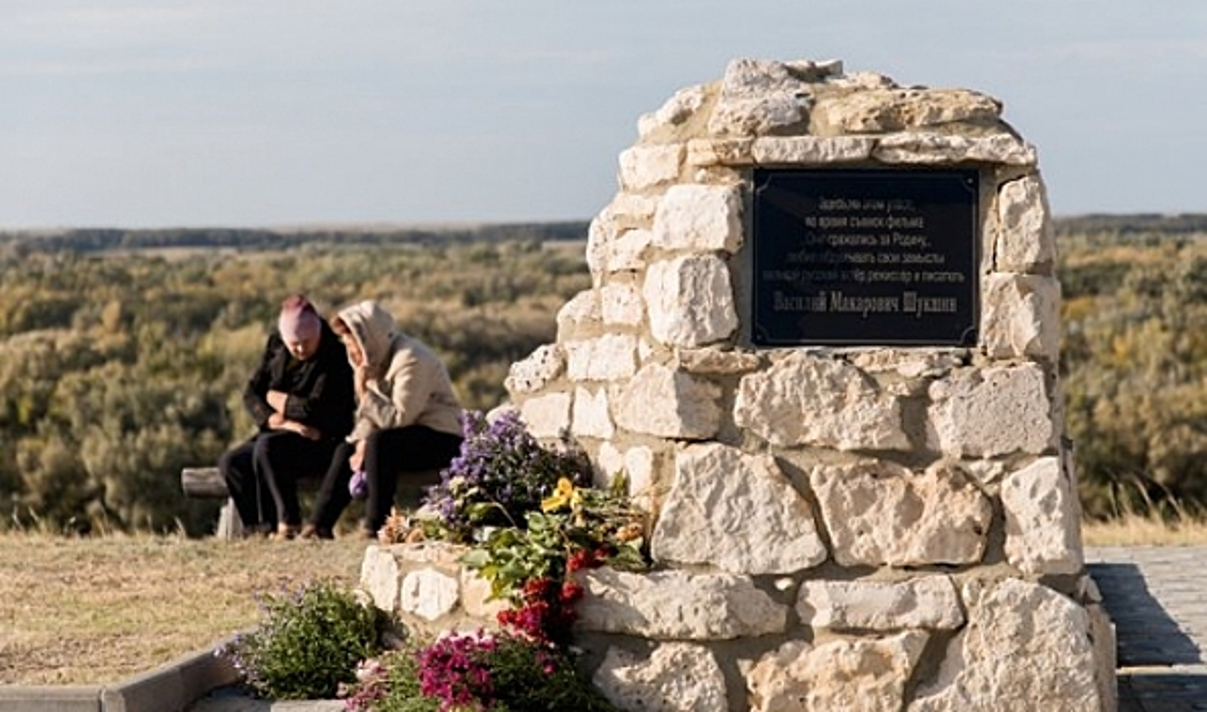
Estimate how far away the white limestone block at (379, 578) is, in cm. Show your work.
Opposite edges: (384, 546), (378, 608)
Physical size ≈ 23.0 cm
Size in pixels = √((384 − 378)² + (608 − 546)²) = 62 px
Focal length ≈ 2350 px
Distance from the camera = focal length × physical size / size in pixels = 2350 × 23.0 / 62 = 871.8 cm
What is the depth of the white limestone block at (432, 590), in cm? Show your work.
Opposite edges: (399, 594), (459, 594)
Physical size ≈ 21.3 cm
Size in pixels = 459 − 399 = 60 px
Distance from the camera = focal length × physical size / size in pixels = 2350 × 21.3 / 60 = 834.2 cm
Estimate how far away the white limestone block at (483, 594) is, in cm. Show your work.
Opposite edges: (461, 571), (504, 608)
Physical size ≈ 19.9 cm
Size in pixels = √((504 − 461)² + (608 − 571)²) = 57 px
Distance from the camera = focal length × physical size / size in pixels = 2350 × 19.9 / 57 = 820.4 cm
